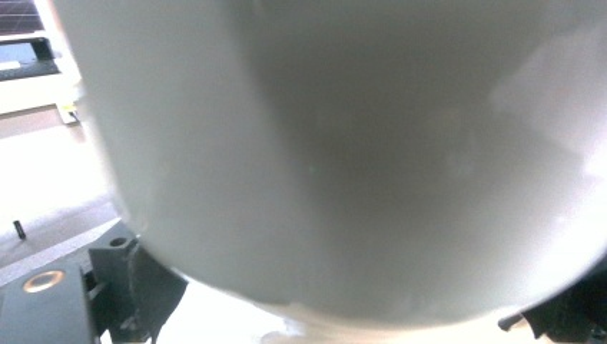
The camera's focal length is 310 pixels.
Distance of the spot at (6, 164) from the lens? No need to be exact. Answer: 1.2 meters.
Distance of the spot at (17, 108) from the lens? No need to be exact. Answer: 1.1 meters.
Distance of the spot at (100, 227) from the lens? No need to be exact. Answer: 1.6 meters.
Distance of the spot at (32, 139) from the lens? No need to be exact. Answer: 1.2 meters.
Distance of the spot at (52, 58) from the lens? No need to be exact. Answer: 1.5 meters.
